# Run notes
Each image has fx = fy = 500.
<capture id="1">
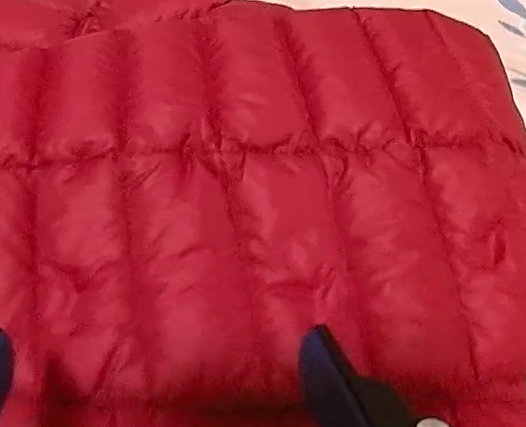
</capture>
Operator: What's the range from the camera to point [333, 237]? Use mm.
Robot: 160
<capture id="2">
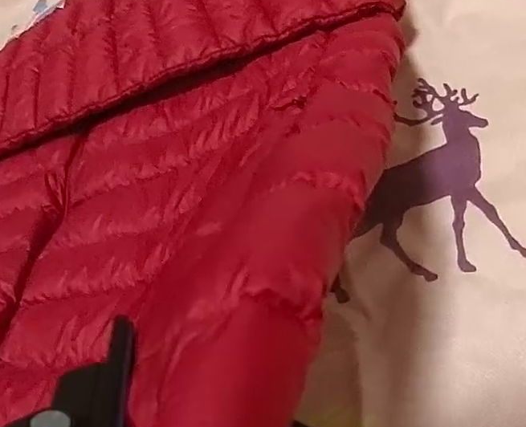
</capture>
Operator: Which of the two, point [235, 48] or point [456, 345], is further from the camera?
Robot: point [235, 48]
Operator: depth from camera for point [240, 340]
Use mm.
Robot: 87
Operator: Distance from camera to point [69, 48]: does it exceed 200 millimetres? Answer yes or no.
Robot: yes
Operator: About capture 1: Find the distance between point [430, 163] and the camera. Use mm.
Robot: 170
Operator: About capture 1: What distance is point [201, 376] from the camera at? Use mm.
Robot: 144
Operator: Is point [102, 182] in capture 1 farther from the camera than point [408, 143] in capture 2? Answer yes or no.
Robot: no
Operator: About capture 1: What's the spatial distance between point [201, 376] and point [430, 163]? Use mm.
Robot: 106
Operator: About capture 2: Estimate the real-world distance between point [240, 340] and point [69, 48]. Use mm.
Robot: 232
